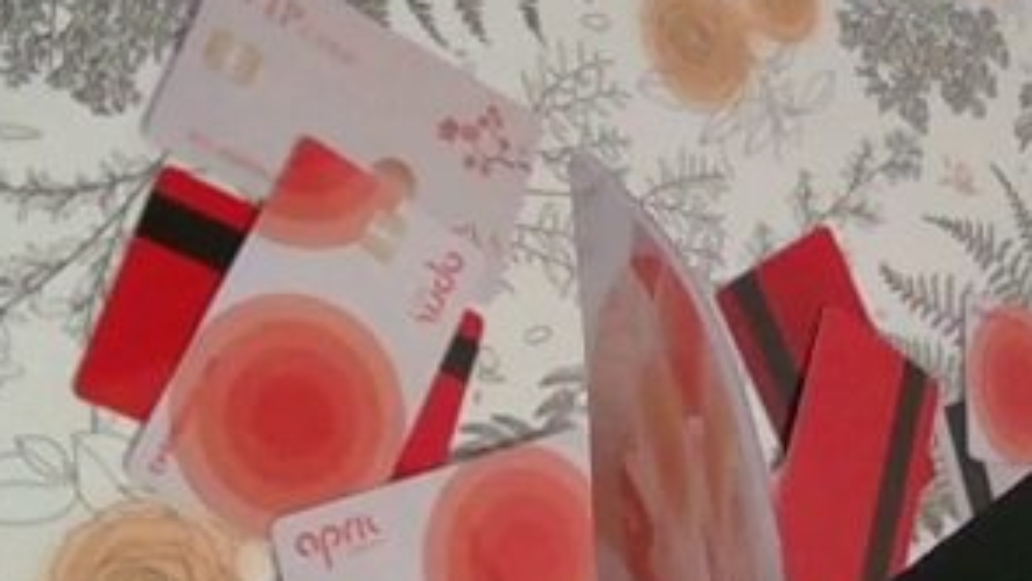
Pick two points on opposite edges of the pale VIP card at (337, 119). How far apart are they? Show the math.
True span ≈ 8.8 cm
Edges: (185, 34), (511, 218)
Span in pixels = √((511 − 185)² + (218 − 34)²) = 374 px
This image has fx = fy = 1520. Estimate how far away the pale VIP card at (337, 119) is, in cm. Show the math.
Distance from the camera = focal length × true span / span in pixels = 1520 × 8.8 / 374 = 35.8 cm
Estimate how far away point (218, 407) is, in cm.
31.9
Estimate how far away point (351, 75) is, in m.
0.356
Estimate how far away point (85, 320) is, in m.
0.306
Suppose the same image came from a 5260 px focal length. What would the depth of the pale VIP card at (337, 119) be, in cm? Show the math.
Distance from the camera = focal length × true span / span in pixels = 5260 × 8.8 / 374 = 123.8 cm
